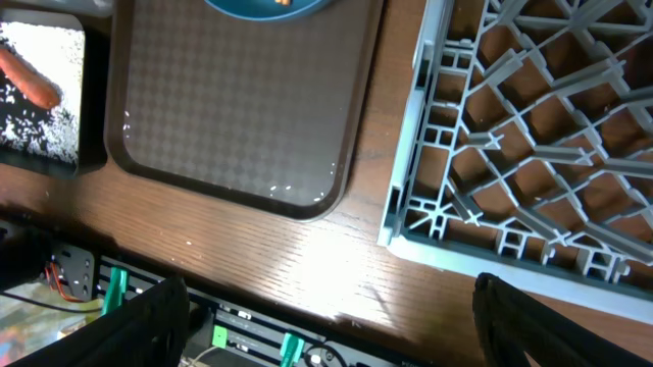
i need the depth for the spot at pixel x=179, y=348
Approximately 8.8 cm.

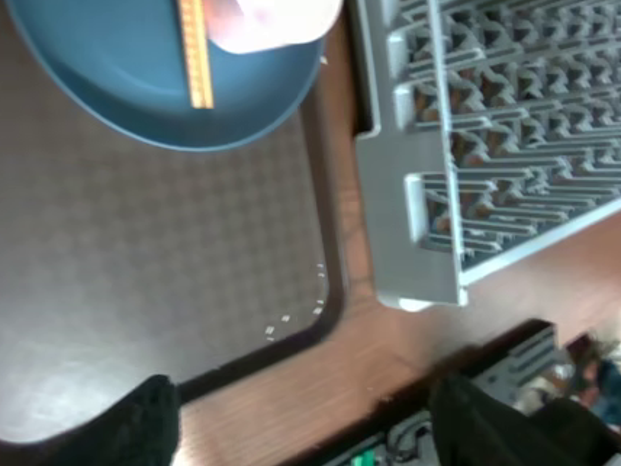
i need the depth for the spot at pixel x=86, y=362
Approximately 31.8 cm.

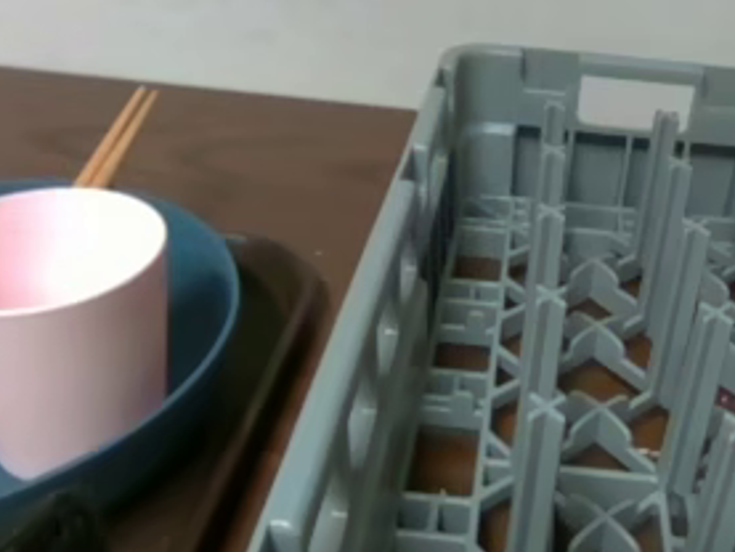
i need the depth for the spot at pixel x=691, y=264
Approximately 31.5 cm.

